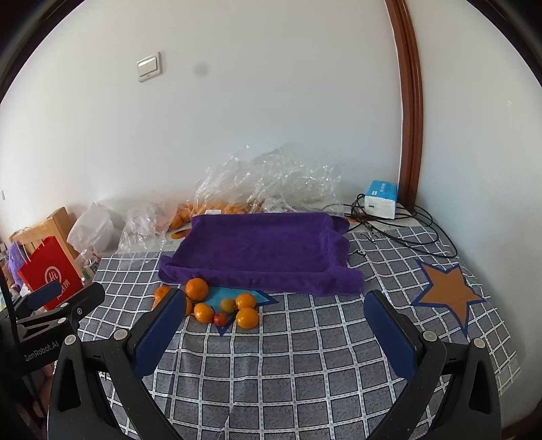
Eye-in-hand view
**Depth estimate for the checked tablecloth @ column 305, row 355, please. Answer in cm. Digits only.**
25.1

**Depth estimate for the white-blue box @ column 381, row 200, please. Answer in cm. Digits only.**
49.9

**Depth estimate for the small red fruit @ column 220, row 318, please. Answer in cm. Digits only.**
29.9

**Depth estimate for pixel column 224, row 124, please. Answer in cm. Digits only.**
54.1

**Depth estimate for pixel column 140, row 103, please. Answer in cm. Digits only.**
47.0

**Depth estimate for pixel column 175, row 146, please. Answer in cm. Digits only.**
56.3

